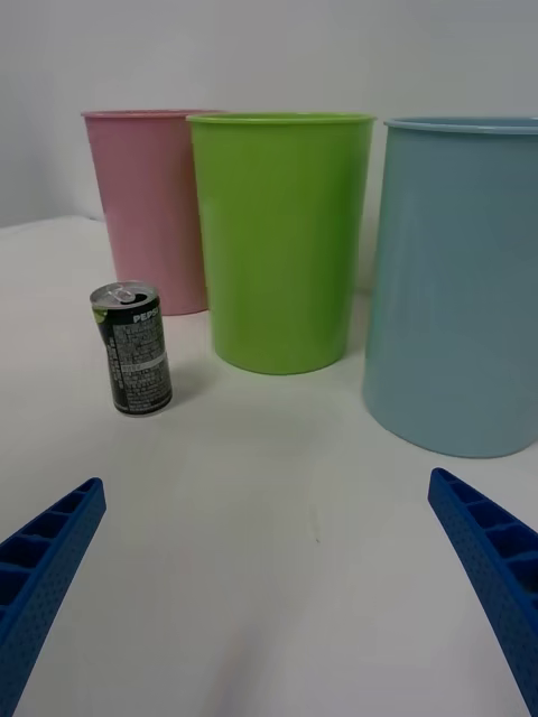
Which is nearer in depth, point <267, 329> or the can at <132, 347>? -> the can at <132, 347>
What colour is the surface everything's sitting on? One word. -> White
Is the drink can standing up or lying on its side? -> The drink can is standing upright.
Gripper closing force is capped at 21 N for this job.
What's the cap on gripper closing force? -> The gripper closing force is capped at 21 N.
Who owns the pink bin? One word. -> Unknown
